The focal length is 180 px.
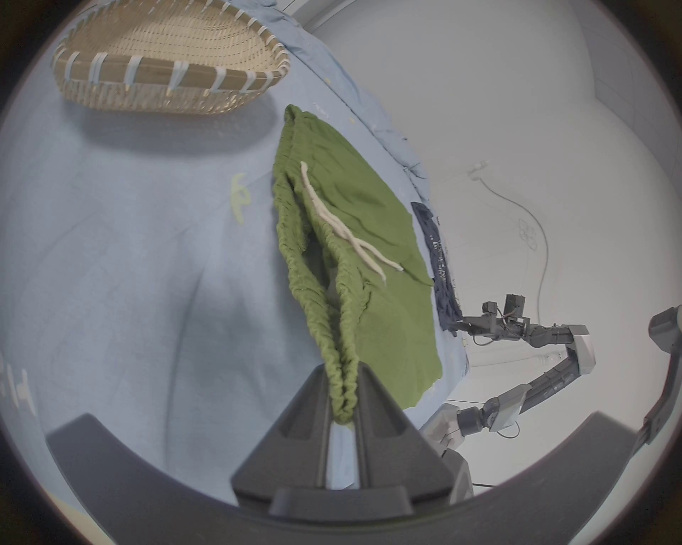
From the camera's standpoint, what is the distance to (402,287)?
1.084 feet

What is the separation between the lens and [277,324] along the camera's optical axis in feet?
0.51

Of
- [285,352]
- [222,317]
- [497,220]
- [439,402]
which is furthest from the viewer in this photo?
[497,220]

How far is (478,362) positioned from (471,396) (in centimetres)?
20.1

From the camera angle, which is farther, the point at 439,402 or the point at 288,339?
the point at 439,402

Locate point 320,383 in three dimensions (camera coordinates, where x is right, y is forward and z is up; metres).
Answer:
(-0.009, 0.071, -0.048)

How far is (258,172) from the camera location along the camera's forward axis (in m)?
0.17

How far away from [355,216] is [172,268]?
0.21 metres

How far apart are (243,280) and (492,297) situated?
1216 millimetres

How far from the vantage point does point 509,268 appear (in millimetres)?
838

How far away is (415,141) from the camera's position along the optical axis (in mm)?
1481

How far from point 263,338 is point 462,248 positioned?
130.7cm

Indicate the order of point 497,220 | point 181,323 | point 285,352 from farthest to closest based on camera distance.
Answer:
point 497,220, point 285,352, point 181,323

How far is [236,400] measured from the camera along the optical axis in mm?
109

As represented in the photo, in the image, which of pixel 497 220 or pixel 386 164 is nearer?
pixel 386 164

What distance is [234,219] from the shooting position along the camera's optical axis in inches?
5.75

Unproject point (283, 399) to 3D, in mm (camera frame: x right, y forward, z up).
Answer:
(-51, 137, -111)

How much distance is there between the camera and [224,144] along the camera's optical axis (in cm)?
14.7

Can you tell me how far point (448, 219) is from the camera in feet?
3.98

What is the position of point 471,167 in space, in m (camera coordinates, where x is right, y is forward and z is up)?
(1.052, 1.163, 0.856)

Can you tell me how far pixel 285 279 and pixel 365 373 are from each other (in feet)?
0.40

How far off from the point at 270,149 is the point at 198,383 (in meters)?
0.25

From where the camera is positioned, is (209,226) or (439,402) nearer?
(209,226)
